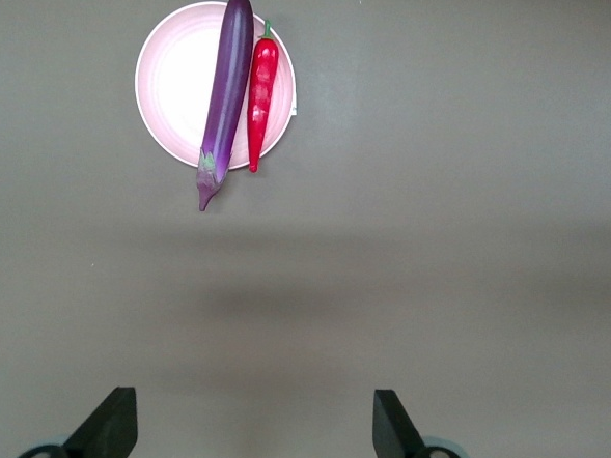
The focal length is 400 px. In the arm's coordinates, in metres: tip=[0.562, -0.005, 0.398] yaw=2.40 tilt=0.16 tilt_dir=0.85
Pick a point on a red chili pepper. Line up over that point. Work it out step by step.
Red chili pepper: pixel (266, 51)
Spot straight below the gripper: (273, 218)
Gap right in the picture ≈ -0.002 m
Gap up in the picture ≈ 0.207 m
Picture right, in the arm's axes = (cos(yaw), sin(yaw)) = (cos(2.40), sin(2.40)) = (-0.737, 0.675)
Picture up, in the arm's axes = (-sin(yaw), cos(yaw)) = (-0.675, -0.737)
Move = gap right · picture right + gap up · picture up = -0.002 · (-0.737, 0.675) + 0.207 · (-0.675, -0.737) = (-0.138, -0.154) m
Target = tip + move = (0.562, -0.005) + (-0.138, -0.154) = (0.424, -0.159) m
Distance to move = √((-0.138)² + (-0.154)²) = 0.207 m
Lined up before moving (within 0.02 m)? 0.207 ≥ 0.02, so no
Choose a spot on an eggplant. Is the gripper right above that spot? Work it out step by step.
Eggplant: pixel (235, 37)
Spot straight below the gripper: (273, 218)
Gap right in the picture ≈ -0.033 m
Gap up in the picture ≈ 0.215 m
Picture right, in the arm's axes = (cos(yaw), sin(yaw)) = (cos(2.40), sin(2.40)) = (-0.737, 0.675)
Picture up, in the arm's axes = (-sin(yaw), cos(yaw)) = (-0.675, -0.737)
Move = gap right · picture right + gap up · picture up = -0.033 · (-0.737, 0.675) + 0.215 · (-0.675, -0.737) = (-0.121, -0.181) m
Target = tip + move = (0.562, -0.005) + (-0.121, -0.181) = (0.441, -0.186) m
Distance to move = √((-0.121)² + (-0.181)²) = 0.218 m
Lined up (within 0.02 m)? 0.218 ≥ 0.02, so no
